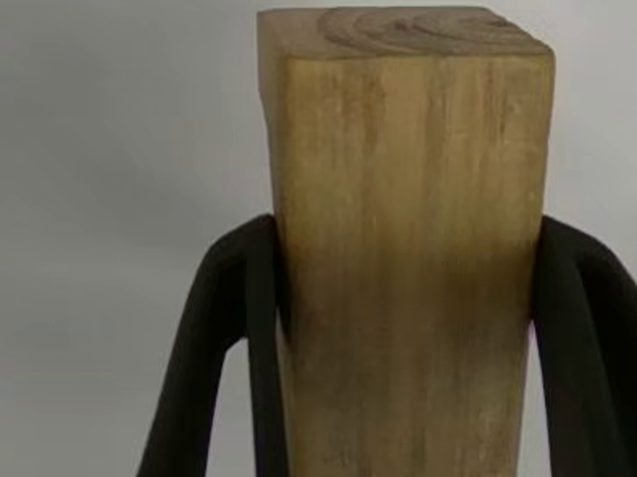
Operator: Given the spot at 57,331 and the spot at 289,149, return the one farther from the camera. Tell me briefly.
Robot: Farther: the spot at 57,331
Operator: Given the spot at 245,120 and the arched building block at 405,123, return the one farther from the camera. Tell me briefly.
Robot: Farther: the spot at 245,120
Operator: Given the spot at 510,116 and the spot at 145,149, return the one farther from the camera. Tell me briefly.
Robot: Farther: the spot at 145,149
Operator: Depth reading at the spot at 221,229? (Unit: centimeters) Tell me briefly.
Robot: Close to 20 cm.
